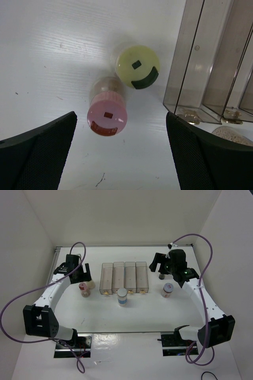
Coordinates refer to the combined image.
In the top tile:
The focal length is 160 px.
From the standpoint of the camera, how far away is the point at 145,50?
0.526 feet

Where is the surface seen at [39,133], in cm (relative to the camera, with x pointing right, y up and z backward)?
(-5.2, -2.2, -9.2)

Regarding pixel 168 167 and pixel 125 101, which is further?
pixel 168 167

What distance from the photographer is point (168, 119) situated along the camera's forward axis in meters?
0.13

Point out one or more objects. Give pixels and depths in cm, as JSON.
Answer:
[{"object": "yellow-green-capped jar", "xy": [137, 66], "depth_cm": 16.4}]

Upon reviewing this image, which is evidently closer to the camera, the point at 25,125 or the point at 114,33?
the point at 114,33

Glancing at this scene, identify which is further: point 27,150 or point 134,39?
point 134,39

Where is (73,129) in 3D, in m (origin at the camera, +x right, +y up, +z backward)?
(-0.048, -0.030, -0.142)

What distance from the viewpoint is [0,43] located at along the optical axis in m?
0.24

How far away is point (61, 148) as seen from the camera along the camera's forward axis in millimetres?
117

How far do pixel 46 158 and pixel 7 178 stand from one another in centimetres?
2.9

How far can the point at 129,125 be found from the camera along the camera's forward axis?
299 millimetres

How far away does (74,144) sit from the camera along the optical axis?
0.983 ft

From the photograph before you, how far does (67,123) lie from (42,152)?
0.123 ft

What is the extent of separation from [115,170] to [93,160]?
0.05 m

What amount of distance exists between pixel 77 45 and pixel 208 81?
24.3 centimetres

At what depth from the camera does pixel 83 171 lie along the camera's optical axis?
12.55 inches

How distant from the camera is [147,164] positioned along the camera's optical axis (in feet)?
1.08
